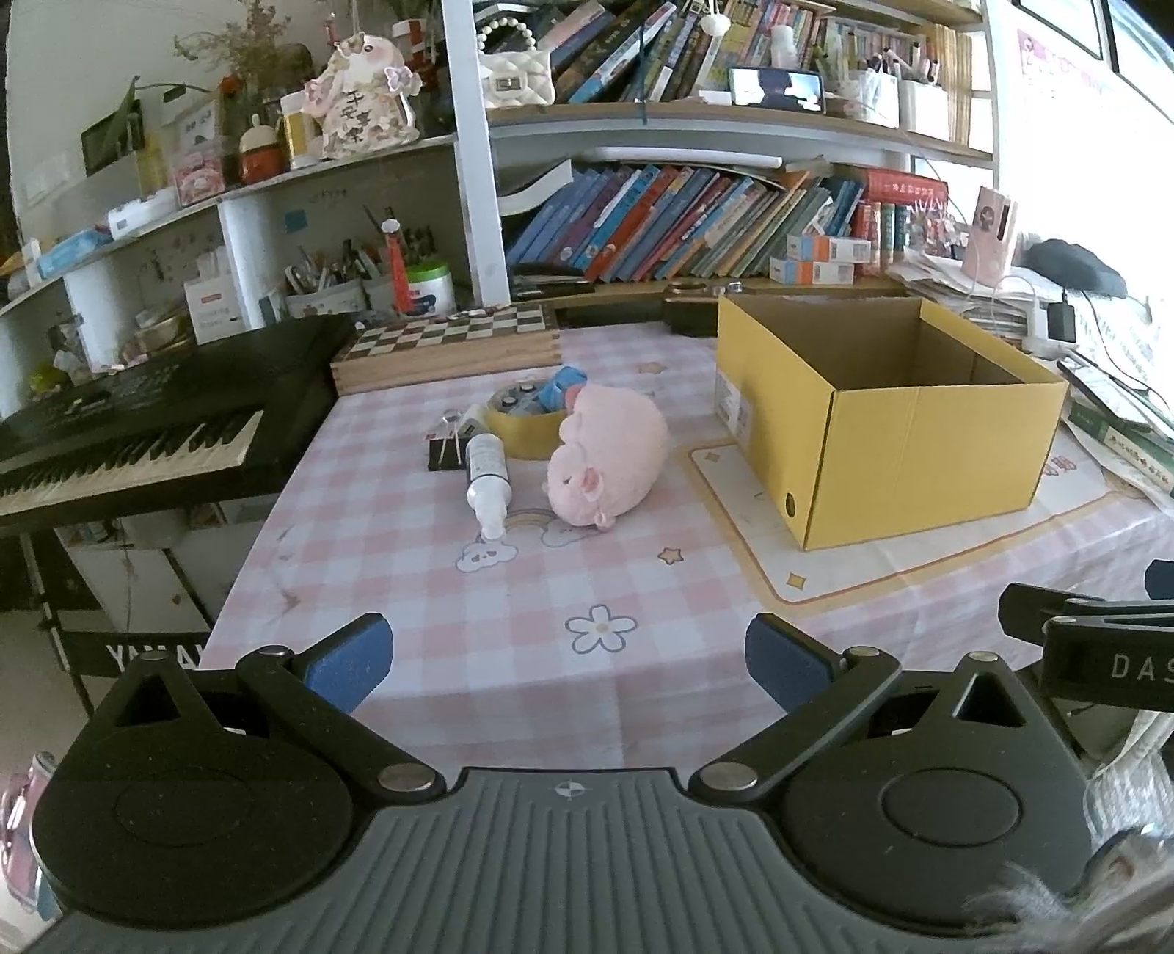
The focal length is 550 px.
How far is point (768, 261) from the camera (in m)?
0.822
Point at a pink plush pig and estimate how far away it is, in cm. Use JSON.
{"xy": [605, 464], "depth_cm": 36.2}
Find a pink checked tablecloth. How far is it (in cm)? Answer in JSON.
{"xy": [455, 609], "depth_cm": 33.0}
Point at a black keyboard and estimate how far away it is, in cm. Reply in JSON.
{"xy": [139, 433], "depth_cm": 57.9}
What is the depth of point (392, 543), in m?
0.390
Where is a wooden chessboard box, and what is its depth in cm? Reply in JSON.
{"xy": [447, 345], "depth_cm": 62.3}
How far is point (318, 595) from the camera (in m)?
0.346
